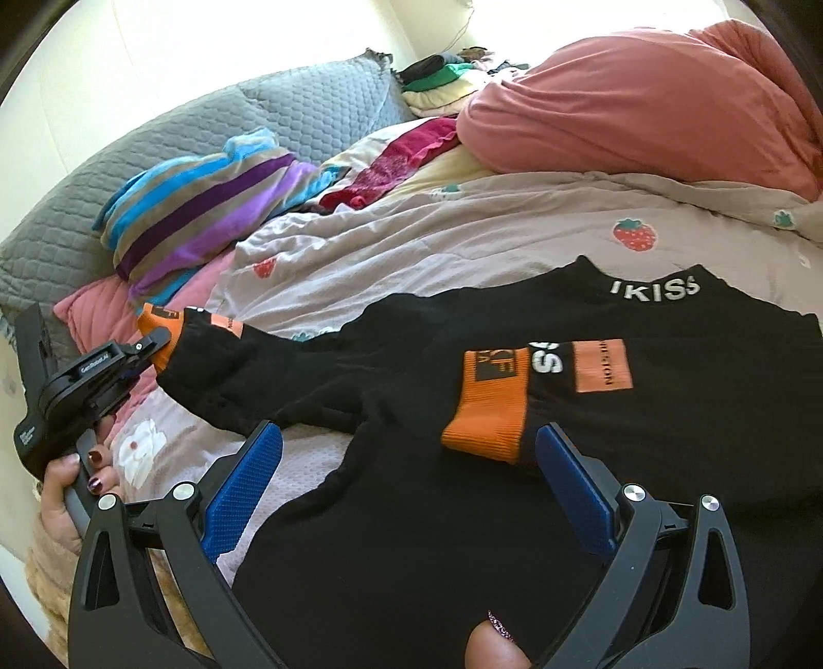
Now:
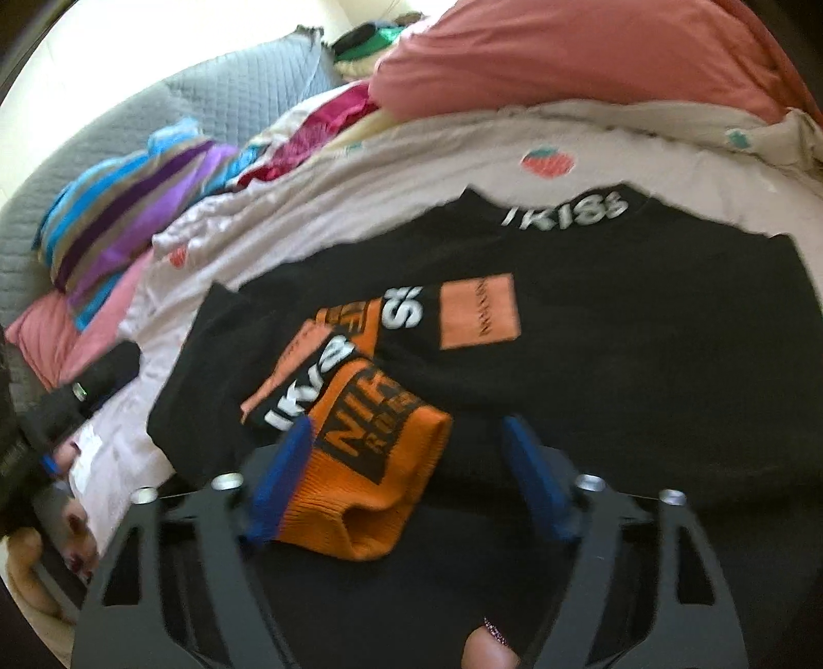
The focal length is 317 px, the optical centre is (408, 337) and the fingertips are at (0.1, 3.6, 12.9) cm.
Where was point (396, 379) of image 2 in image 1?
[544, 413]
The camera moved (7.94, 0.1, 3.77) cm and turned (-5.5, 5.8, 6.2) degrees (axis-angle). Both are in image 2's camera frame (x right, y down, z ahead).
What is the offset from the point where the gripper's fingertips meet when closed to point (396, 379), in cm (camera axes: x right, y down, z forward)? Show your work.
In image 1: (544, 413)
Lens distortion: too large to triangulate
Estimated depth ≈ 15.8 cm
Right of the camera = (x − centre x) × depth / focal length = (396 − 408) × 15.8 / 317 = -0.6 cm
Down from the camera = (y − centre y) × depth / focal length = (379 − 337) × 15.8 / 317 = 2.1 cm
From the fingertips = (right, down, depth) − fingertips = (-0.6, 2.1, 15.8) − (0.1, 3.6, 12.9) = (-0.7, -1.5, 2.9) cm
Between the fingers? no
